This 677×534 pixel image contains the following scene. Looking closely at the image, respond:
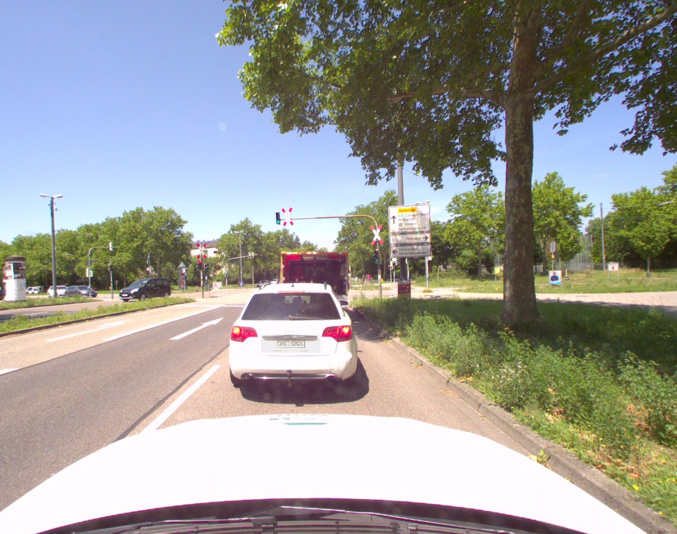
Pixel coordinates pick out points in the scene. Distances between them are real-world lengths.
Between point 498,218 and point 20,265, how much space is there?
54.4 metres

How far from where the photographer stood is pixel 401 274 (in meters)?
67.5

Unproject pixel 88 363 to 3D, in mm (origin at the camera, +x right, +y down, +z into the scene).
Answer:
(-4684, 1778, 6279)

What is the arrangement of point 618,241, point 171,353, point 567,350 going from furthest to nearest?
point 618,241 > point 171,353 > point 567,350

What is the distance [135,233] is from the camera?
6411 cm

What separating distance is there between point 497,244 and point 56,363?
6479 cm

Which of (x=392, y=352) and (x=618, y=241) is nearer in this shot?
(x=392, y=352)

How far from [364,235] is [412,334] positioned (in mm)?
58614

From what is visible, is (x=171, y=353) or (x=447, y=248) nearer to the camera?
(x=171, y=353)

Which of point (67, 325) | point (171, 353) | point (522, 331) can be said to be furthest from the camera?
point (67, 325)

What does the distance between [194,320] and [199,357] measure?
6718 mm

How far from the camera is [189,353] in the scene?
23.1 feet

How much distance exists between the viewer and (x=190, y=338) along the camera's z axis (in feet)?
29.3

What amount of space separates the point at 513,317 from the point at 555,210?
163 ft

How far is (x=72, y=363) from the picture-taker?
6274 millimetres

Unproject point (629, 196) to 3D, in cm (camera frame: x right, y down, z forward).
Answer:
(3738, -901, 5333)

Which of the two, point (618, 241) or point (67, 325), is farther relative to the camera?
point (618, 241)

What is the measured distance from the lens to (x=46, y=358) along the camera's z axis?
21.4 feet

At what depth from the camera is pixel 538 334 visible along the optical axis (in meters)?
7.58

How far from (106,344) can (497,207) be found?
5284 cm

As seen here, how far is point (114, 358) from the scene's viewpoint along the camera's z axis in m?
6.60

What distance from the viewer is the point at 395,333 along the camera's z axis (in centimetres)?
878

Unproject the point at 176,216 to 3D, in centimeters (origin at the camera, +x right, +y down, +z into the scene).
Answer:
(-3295, -1011, 7082)
